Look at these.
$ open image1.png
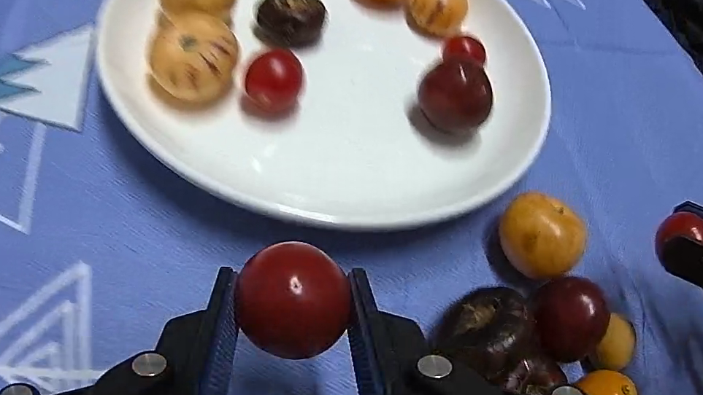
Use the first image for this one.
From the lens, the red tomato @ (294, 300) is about 10.1 cm away.
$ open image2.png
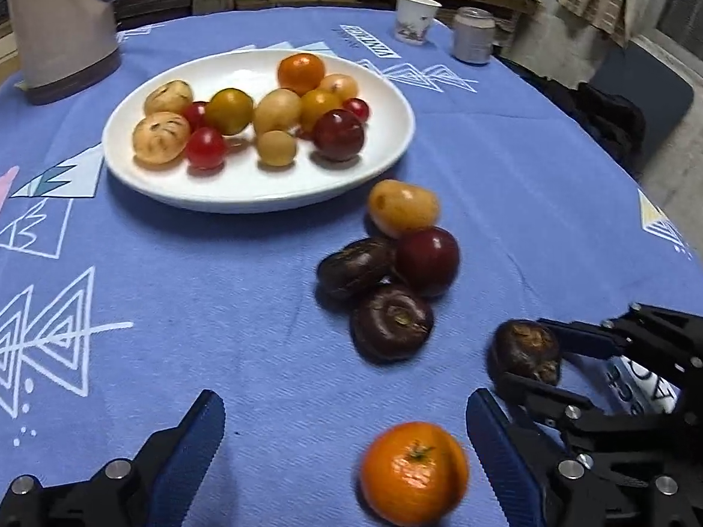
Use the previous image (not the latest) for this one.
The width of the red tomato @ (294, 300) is 3.0 cm.
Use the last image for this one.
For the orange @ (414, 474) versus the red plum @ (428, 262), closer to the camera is the orange.
